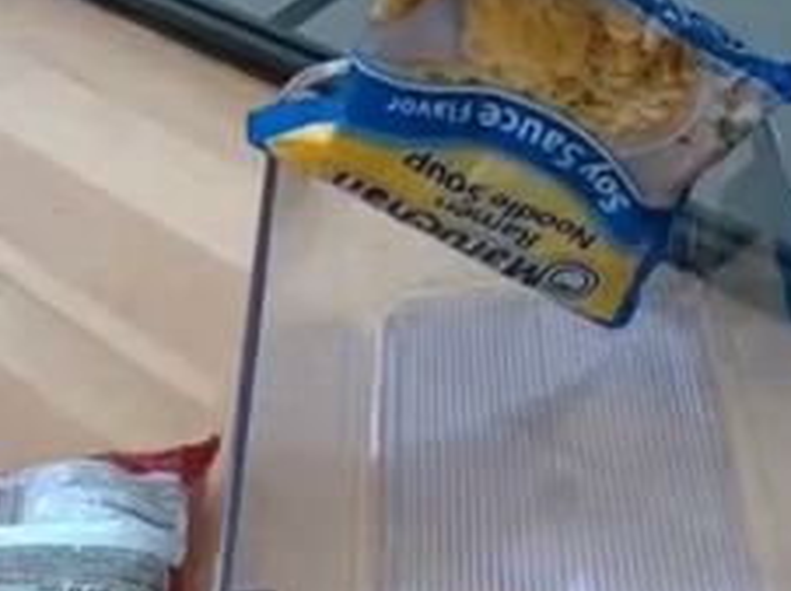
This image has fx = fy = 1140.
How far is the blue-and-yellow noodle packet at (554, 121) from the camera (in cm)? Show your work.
True span ~ 10.5 cm
Edges: (373, 11), (681, 199)
Span in the image = sqrt((681 - 373)**2 + (199 - 11)**2) = 361 px
Distance = focal length * true span / span in the image = 1140 * 10.5 / 361 = 33.2 cm
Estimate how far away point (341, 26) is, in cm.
223.9
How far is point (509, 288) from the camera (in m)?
0.451
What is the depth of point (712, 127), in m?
0.331
